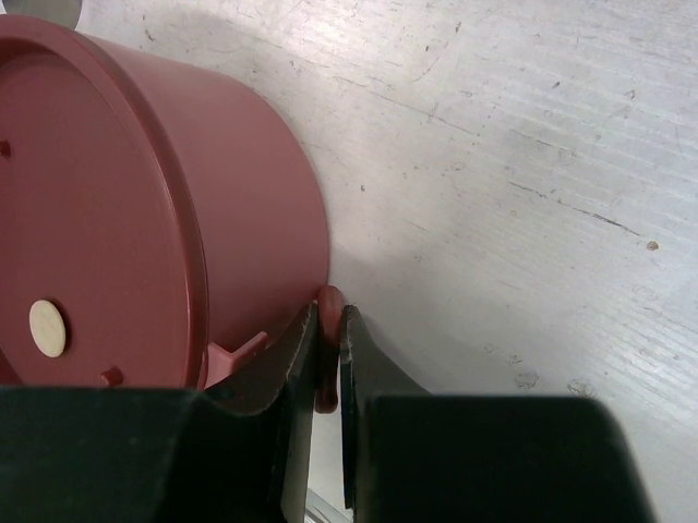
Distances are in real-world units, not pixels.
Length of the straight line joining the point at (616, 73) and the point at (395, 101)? 2.5 inches
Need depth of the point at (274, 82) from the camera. 6.4 inches
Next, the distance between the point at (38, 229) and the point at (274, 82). 3.8 inches
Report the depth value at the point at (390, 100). 5.6 inches
